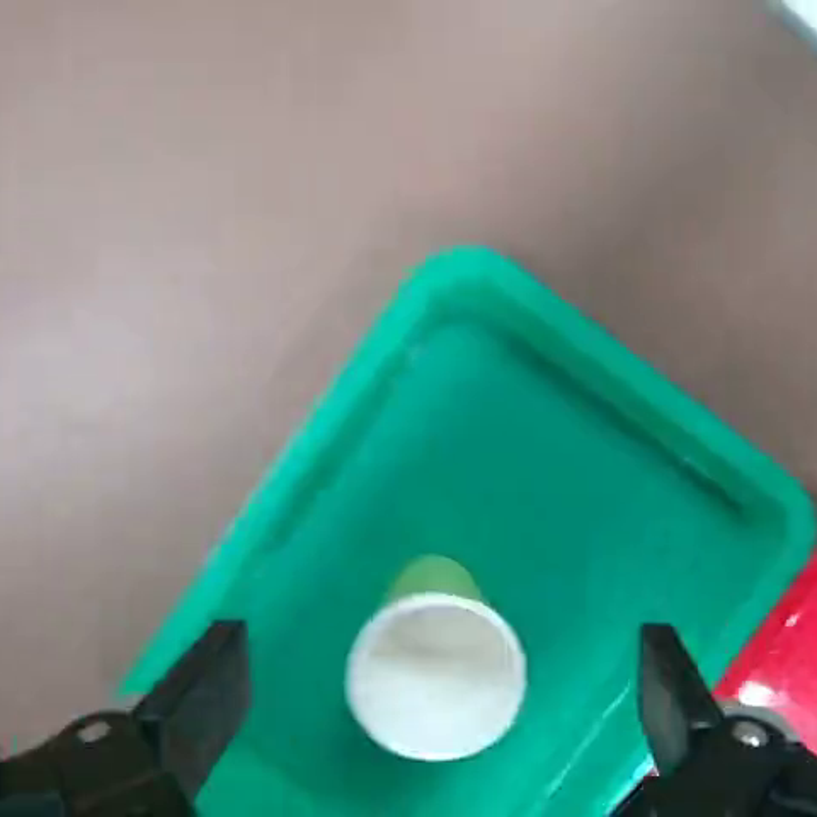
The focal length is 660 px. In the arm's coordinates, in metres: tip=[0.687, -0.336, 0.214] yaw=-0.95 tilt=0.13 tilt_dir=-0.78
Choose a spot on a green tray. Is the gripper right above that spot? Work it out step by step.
Green tray: pixel (489, 433)
Where the gripper would land: (424, 470)
Gap right in the image ≈ 0.035 m
Gap up in the image ≈ 0.020 m
Image right, in the arm's axes = (cos(yaw), sin(yaw)) = (cos(-0.95), sin(-0.95)) = (0.582, -0.813)
Image up, in the arm's axes = (-sin(yaw), cos(yaw)) = (0.813, 0.582)
Move = gap right * image right + gap up * image up = 0.035 * (0.582, -0.813) + 0.020 * (0.813, 0.582) = (0.037, -0.017) m
Goal = tip + move = (0.687, -0.336) + (0.037, -0.017) = (0.724, -0.353) m
Length of the move = sqrt(0.037^2 + (-0.017)^2) = 0.041 m
Lined up (within 0.02 m)? 0.041 >= 0.02, so no
